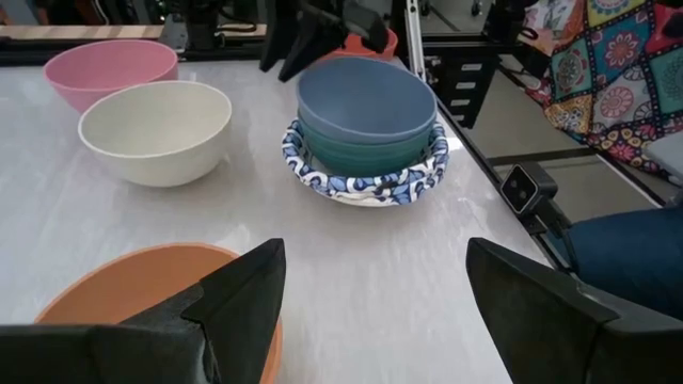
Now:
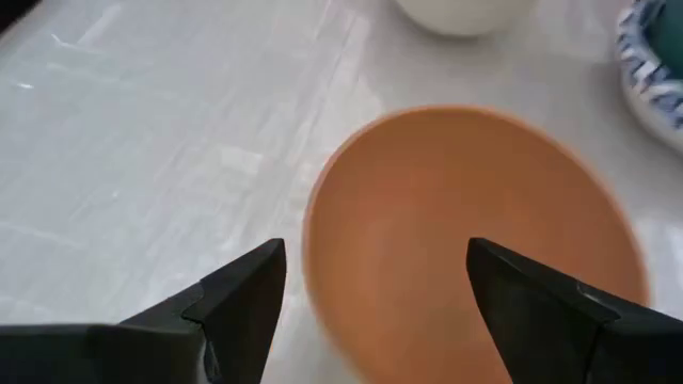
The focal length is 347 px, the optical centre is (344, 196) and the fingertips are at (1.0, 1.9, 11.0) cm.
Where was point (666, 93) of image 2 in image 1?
[312, 178]
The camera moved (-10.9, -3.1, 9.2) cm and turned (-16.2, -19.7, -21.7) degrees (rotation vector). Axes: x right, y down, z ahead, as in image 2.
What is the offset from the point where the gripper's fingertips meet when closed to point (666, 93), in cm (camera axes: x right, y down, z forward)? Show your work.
In image 1: (312, 178)
Lens distortion: small
Corrected for the turn = (312, 178) rotated by (16.2, 19.7, 21.7) degrees = (463, 87)
Disparity in x = 463 − 666 = -203 px
Pixels from centre = 463 − 344 = 119 px
Depth = (focal length × move right − pixels from centre × move ahead) ÷ disparity = (347 × (-10.9) − 119 × 9.2) ÷ (-203) = (-3782.3 − 1094.8) ÷ (-203) = -4877.1 ÷ (-203) = 24.0 cm
Right of the camera ≈ 22.5 cm
Down from the camera ≈ -7.2 cm
Offset = (right, down, depth) − fingertips = (22.5, -7.2, 24.0) − (1.0, 1.9, 11.0) = (21.5, -9.1, 13.0) cm
Between the fingers? no
